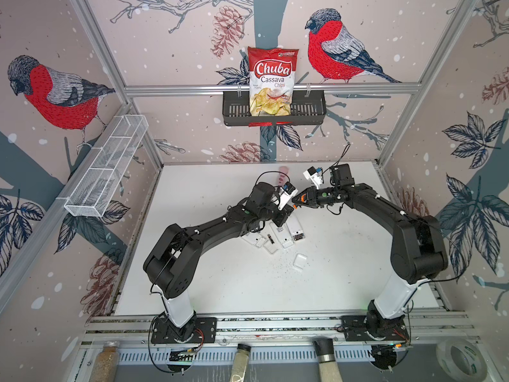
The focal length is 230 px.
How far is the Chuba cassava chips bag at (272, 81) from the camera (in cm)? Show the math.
Endpoints: (249, 80), (294, 82)
True span ≈ 16.9 cm
Span in the image = √((294 - 249)² + (82 - 80)²) = 45 px
Depth = focal length × true span / span in the image = 230 × 16.9 / 45 = 86.4 cm
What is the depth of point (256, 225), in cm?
69.1
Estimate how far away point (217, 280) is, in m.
0.86
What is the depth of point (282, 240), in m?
0.93
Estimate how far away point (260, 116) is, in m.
0.89
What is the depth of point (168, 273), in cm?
47.0
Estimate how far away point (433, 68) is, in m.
0.87
